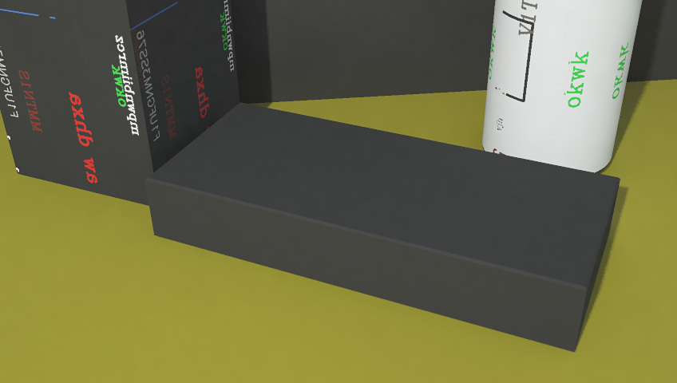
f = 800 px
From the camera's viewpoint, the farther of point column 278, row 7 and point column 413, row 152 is point column 278, row 7.
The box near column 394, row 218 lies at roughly 0.26m from the camera.
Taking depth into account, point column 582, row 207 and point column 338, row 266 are 0.08m apart.
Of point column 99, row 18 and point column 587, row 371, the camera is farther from point column 99, row 18.
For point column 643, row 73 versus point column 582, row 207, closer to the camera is point column 582, row 207.
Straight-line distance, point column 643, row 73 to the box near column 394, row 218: 0.20m.
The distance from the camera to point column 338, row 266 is 0.26m.
